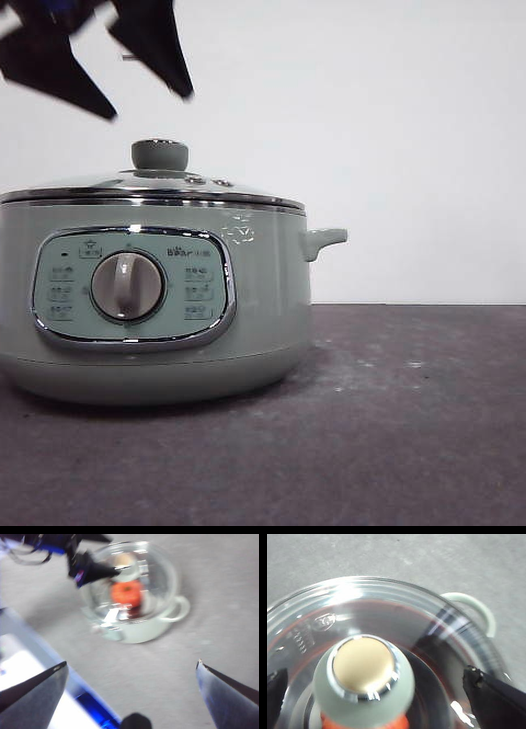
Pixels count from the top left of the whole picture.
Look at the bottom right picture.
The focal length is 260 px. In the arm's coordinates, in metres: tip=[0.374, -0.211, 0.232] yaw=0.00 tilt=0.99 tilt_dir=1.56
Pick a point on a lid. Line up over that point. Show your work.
Lid: pixel (361, 616)
Spot straight below the gripper: (376, 702)
Gap right in the image ≈ -0.015 m
Gap up in the image ≈ 0.115 m
Image right, in the arm's axes = (cos(yaw), sin(yaw)) = (cos(0.00), sin(0.00)) = (1.000, 0.000)
Image up, in the arm's axes = (-sin(yaw), cos(yaw)) = (0.000, 1.000)
Move = gap right · image right + gap up · image up = -0.015 · (1.000, 0.000) + 0.115 · (0.000, 1.000) = (-0.015, 0.115) m
New position = tip + move = (0.374, -0.211) + (-0.015, 0.115) = (0.359, -0.096) m
Distance to move = √((-0.015)² + 0.115²) = 0.116 m
Lined up before moving (within 0.02 m)? 0.116 ≥ 0.02, so no
